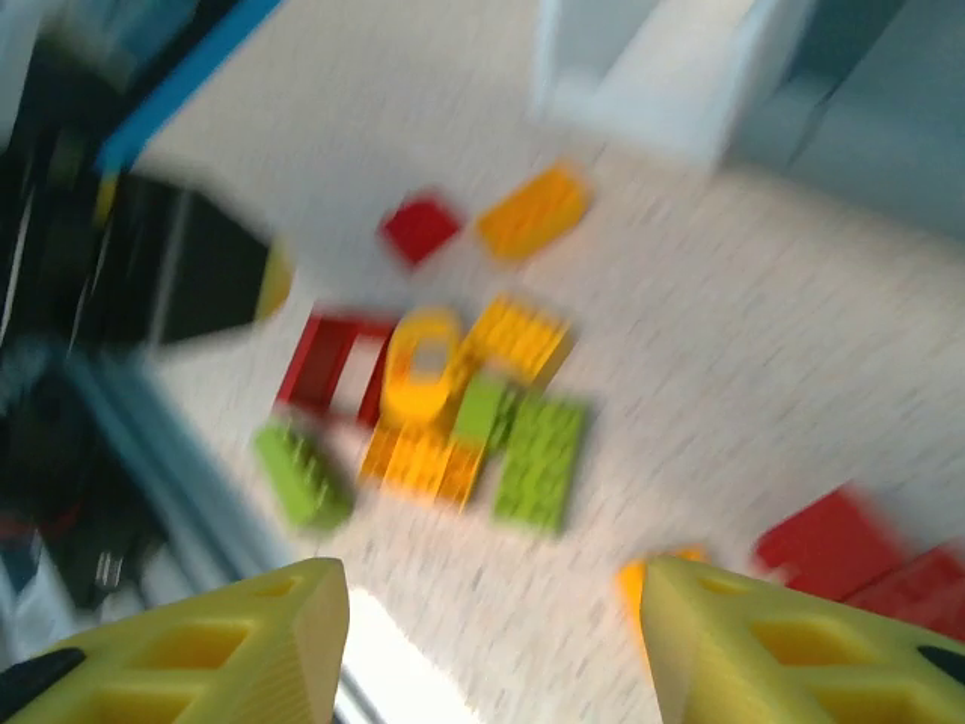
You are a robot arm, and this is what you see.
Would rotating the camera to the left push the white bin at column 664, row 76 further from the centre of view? yes
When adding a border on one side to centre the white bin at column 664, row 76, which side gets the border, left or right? right
